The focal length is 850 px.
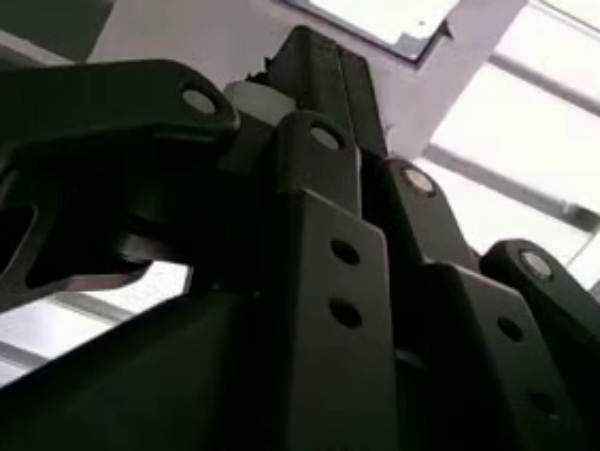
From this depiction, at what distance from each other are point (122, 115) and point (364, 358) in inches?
1.68

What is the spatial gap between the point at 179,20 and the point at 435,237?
15.5 centimetres

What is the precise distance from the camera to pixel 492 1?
24.4 cm

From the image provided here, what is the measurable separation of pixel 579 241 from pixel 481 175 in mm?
47

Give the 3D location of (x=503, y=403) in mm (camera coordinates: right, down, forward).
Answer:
(19, 17, 84)

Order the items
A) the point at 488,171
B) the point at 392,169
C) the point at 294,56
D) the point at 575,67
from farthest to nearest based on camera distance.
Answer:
1. the point at 488,171
2. the point at 575,67
3. the point at 294,56
4. the point at 392,169

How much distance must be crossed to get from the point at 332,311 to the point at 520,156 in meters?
0.215

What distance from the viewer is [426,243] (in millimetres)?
113

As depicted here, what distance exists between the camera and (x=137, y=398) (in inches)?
2.86

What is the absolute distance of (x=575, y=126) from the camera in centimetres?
27.9

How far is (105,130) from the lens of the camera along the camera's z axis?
3.83 inches

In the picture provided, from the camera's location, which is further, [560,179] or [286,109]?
[560,179]

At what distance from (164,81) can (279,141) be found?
18 millimetres

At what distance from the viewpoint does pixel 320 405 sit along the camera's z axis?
0.236 ft

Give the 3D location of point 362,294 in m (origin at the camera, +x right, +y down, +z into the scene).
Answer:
(0.006, 0.007, 0.090)

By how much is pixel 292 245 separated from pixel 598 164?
0.224m

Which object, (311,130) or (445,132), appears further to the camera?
(445,132)

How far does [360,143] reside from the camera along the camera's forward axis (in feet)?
0.436

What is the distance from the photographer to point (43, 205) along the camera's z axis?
9.8 cm

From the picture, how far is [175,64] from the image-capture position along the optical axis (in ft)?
0.384

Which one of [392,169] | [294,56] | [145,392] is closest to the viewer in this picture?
[145,392]

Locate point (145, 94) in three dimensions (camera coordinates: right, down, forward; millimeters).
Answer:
(-20, -17, 107)

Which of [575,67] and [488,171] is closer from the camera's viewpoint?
[575,67]
